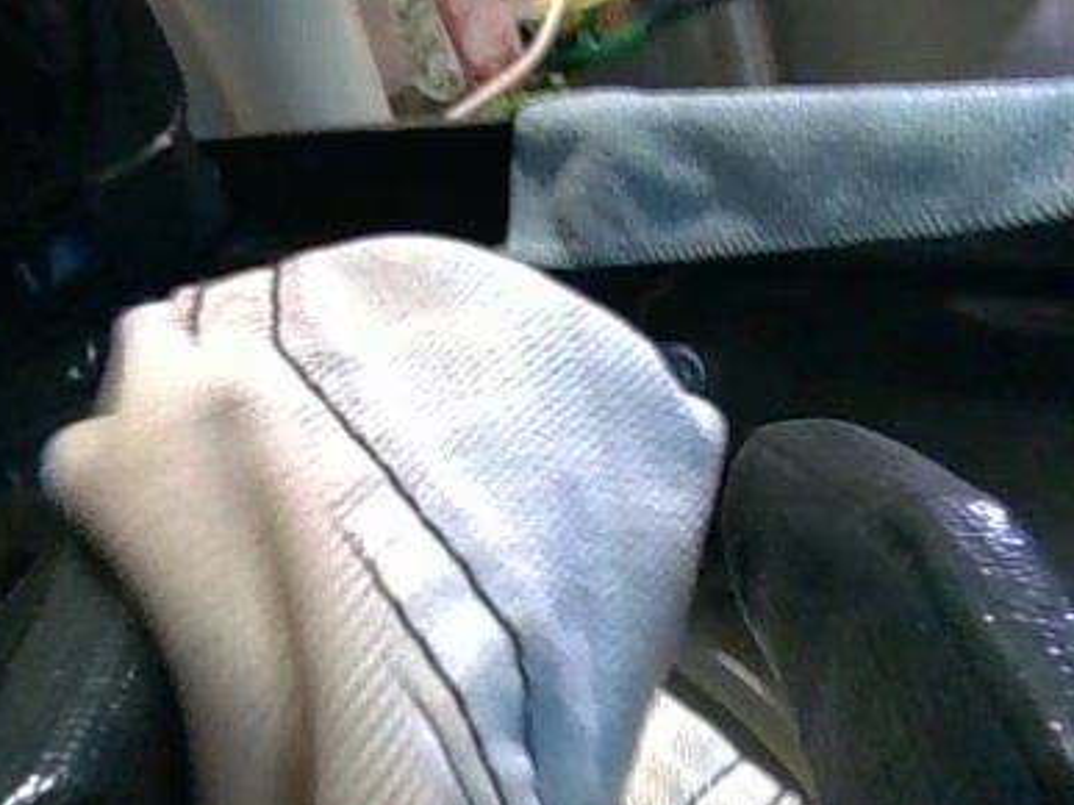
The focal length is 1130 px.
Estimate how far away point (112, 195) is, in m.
0.337
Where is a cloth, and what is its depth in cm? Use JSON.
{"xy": [623, 179], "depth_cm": 27.7}
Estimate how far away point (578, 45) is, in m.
0.952
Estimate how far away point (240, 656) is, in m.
0.066
